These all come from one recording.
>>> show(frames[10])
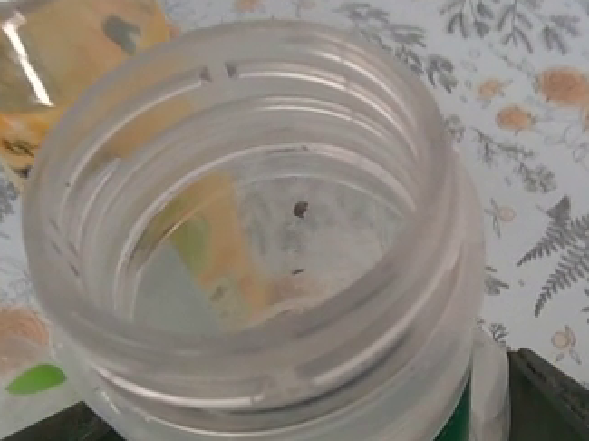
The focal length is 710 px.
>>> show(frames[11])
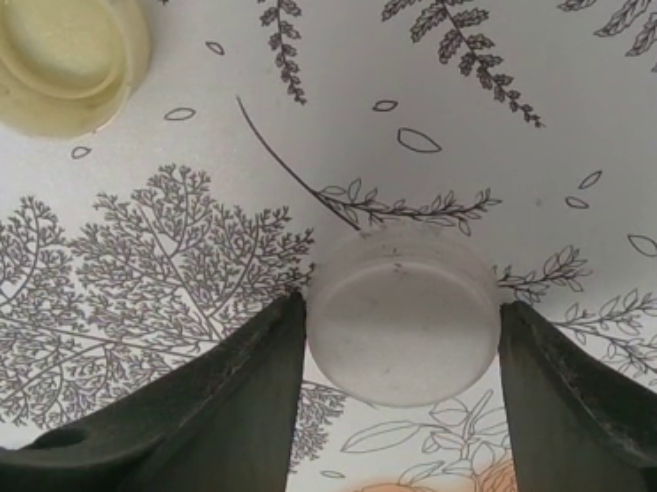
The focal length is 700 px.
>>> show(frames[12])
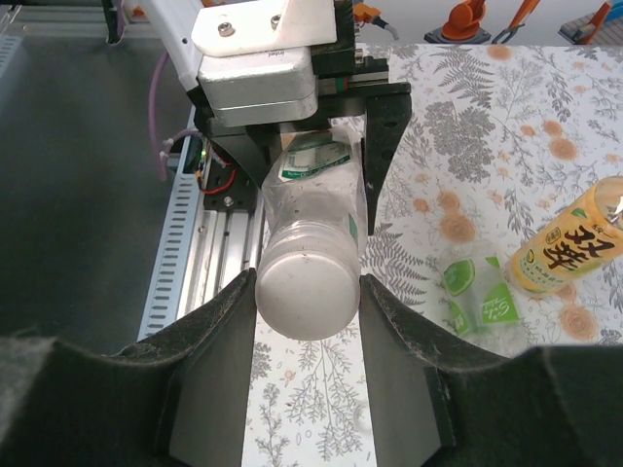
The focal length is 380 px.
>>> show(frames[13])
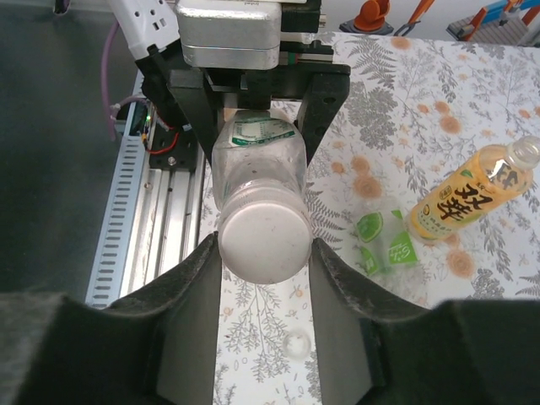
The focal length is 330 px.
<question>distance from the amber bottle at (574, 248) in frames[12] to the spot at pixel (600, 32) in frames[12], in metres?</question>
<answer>I'd say 0.609 metres.</answer>
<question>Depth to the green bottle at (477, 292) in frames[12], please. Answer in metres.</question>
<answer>Looks like 0.404 metres.</answer>
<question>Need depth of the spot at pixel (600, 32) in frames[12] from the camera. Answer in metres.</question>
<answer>The camera is 0.715 metres from the spot at pixel (600, 32) in frames[12].</answer>
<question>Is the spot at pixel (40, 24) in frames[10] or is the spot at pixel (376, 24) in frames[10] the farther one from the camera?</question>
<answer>The spot at pixel (376, 24) in frames[10] is deeper.</answer>
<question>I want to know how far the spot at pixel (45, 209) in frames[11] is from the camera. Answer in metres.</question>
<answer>The spot at pixel (45, 209) in frames[11] sits about 0.144 metres away.</answer>
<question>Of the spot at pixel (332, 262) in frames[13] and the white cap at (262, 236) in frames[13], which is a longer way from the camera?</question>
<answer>The white cap at (262, 236) in frames[13] is the farther one.</answer>
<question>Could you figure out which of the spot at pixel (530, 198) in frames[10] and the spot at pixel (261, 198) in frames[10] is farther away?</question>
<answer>The spot at pixel (530, 198) in frames[10], I'd say.</answer>
